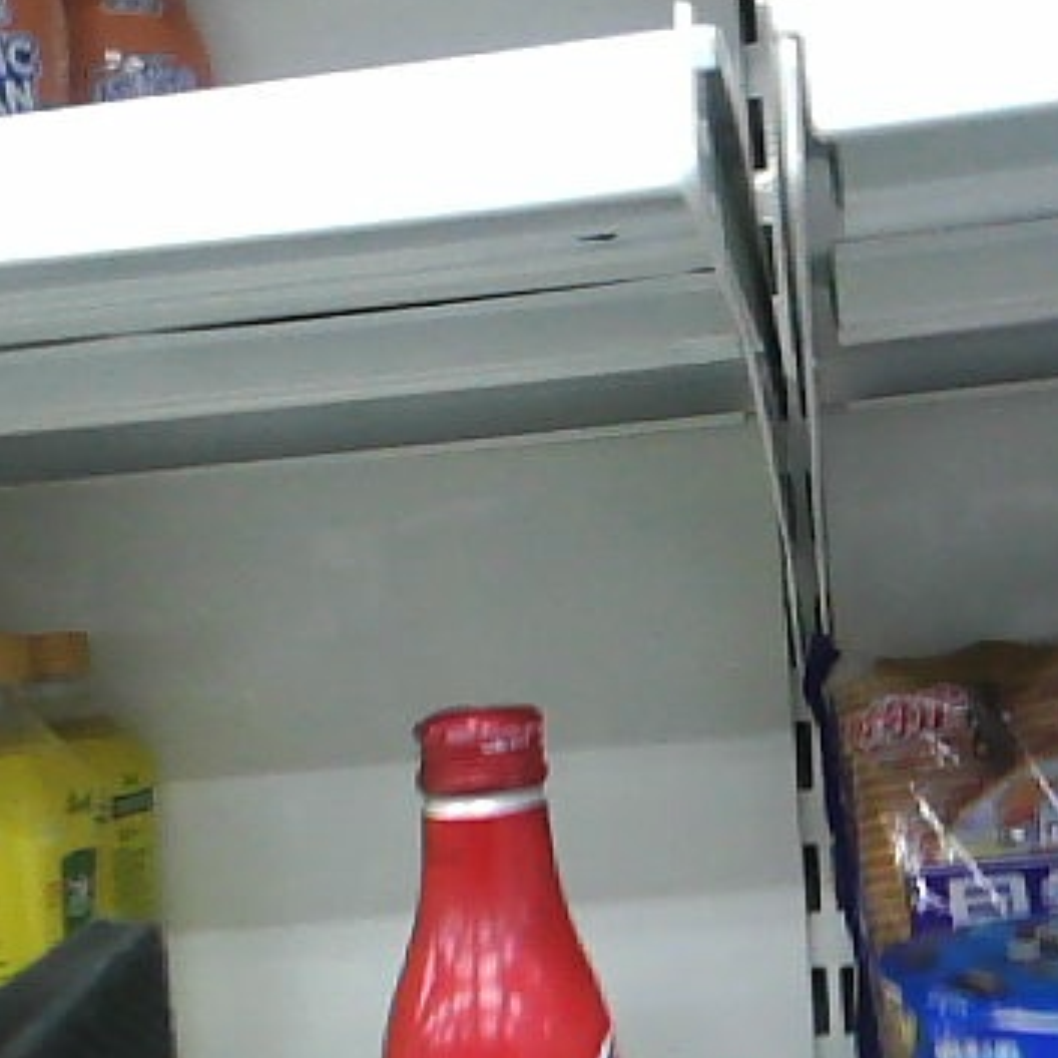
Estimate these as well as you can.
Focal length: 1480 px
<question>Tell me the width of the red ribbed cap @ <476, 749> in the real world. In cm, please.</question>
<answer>3cm</answer>
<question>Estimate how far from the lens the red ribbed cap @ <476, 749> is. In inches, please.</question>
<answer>13in</answer>
